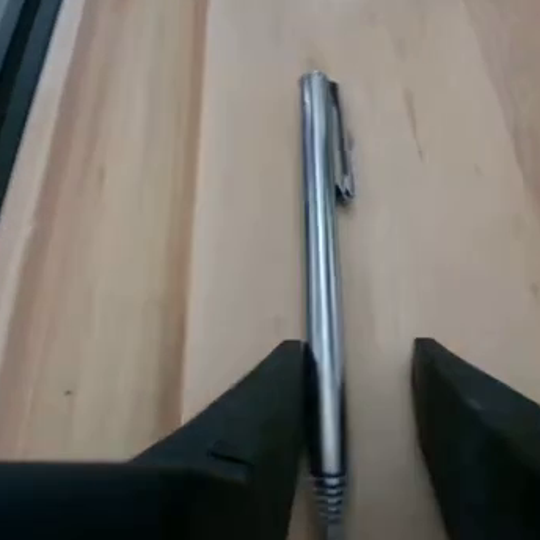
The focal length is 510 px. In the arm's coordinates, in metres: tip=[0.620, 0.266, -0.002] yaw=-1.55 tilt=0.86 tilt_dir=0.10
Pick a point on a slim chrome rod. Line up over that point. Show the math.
Slim chrome rod: at (321, 240)
Where the gripper would land: (360, 358)
Error right in the image ≈ -0.008 m
Error up in the image ≈ 0.017 m
Image right, in the arm's axes = (cos(yaw), sin(yaw)) = (cos(-1.55), sin(-1.55)) = (0.021, -1.000)
Image up, in the arm's axes = (-sin(yaw), cos(yaw)) = (1.000, 0.021)
Move = error right * image right + error up * image up = -0.008 * (0.021, -1.000) + 0.017 * (1.000, 0.021) = (0.017, 0.008) m
Goal = tip + move = (0.620, 0.266) + (0.017, 0.008) = (0.637, 0.274) m
Distance to move = sqrt(0.017^2 + 0.008^2) = 0.019 m
Lined up already (within 0.02 m)? 0.019 < 0.02, so yes
